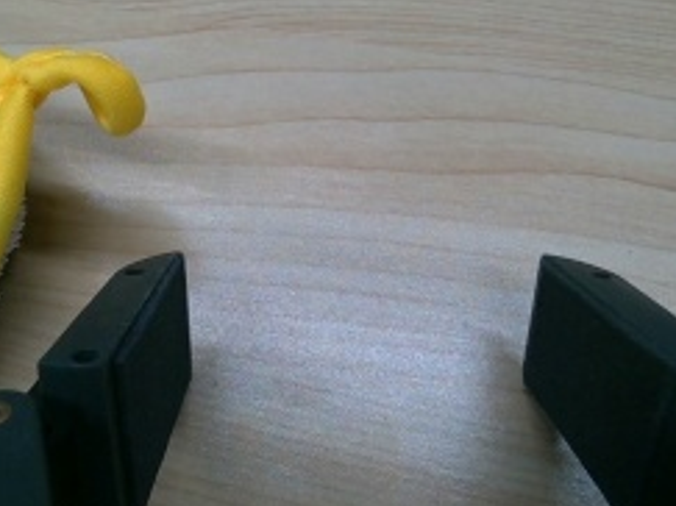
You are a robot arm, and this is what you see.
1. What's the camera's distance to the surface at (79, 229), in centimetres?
12.4 centimetres
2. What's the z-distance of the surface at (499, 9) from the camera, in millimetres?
160 millimetres
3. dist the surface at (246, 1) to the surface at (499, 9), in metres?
0.066 metres
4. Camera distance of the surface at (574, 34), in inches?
6.2 inches
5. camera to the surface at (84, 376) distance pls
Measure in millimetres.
62 millimetres
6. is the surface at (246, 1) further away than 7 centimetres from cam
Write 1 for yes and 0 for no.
1
